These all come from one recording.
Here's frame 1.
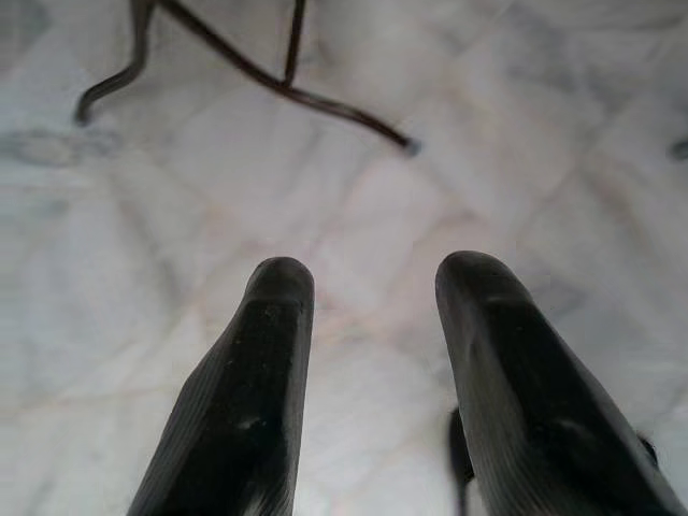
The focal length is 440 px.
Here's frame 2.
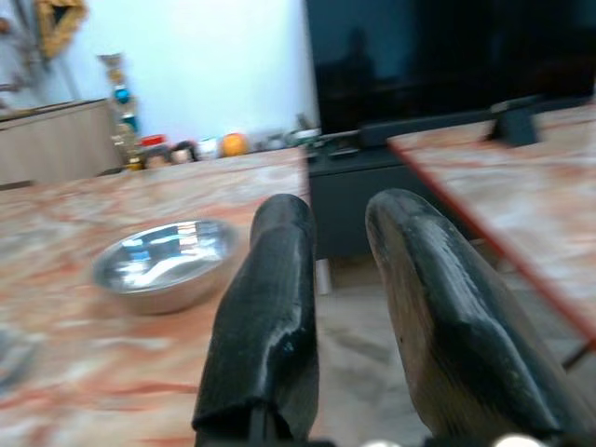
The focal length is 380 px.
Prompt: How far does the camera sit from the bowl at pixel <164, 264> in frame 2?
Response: 0.390 m

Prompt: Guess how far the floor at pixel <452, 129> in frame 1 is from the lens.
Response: 0.779 m

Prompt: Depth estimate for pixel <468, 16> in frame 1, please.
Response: 0.815 m

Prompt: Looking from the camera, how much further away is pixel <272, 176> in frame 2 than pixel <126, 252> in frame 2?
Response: 0.324 m

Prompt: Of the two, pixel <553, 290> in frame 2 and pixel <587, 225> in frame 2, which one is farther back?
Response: pixel <587, 225> in frame 2

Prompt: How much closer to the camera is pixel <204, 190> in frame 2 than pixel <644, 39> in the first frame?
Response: 0.109 m

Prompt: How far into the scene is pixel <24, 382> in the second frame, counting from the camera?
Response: 0.280 m

